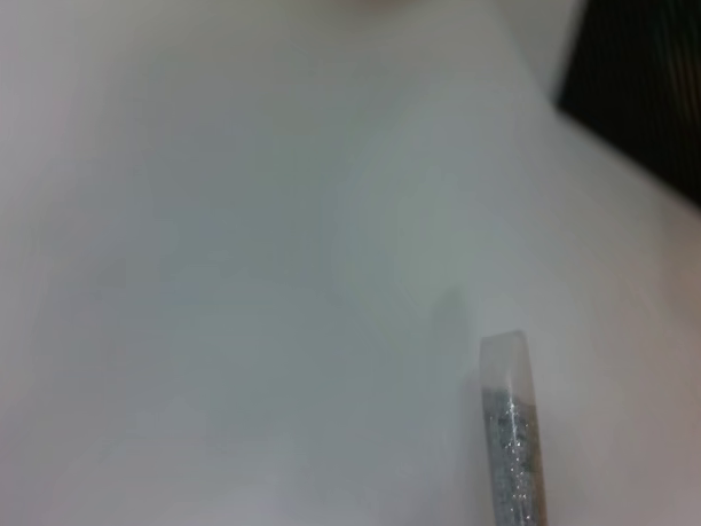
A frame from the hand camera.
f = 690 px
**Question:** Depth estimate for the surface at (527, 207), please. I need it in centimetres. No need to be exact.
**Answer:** About 26 cm.

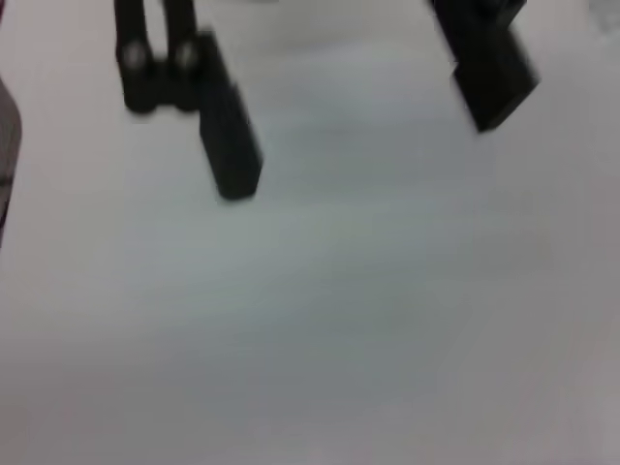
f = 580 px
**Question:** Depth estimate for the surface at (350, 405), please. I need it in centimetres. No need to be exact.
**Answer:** About 22 cm.

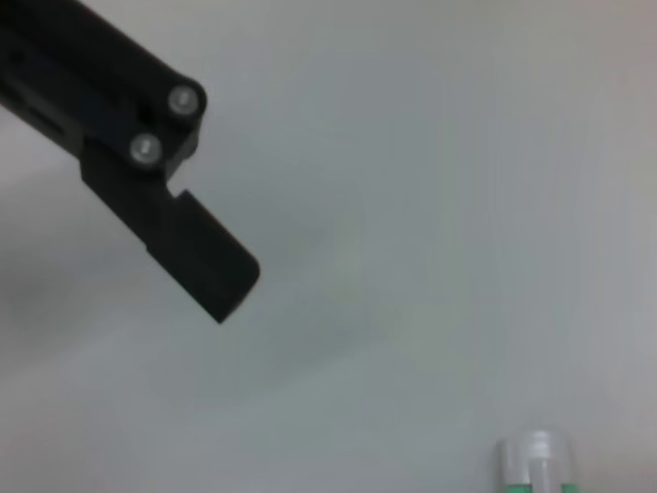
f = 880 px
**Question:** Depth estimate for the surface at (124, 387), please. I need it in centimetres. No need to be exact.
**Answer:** About 21 cm.

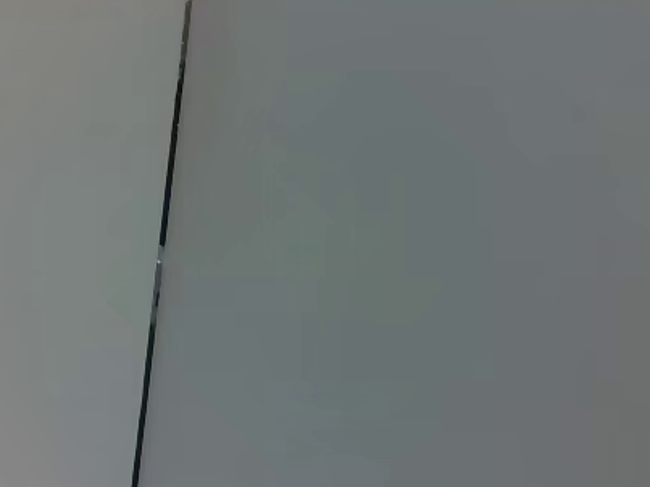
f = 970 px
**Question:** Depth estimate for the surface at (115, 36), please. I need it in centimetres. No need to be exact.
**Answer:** About 58 cm.

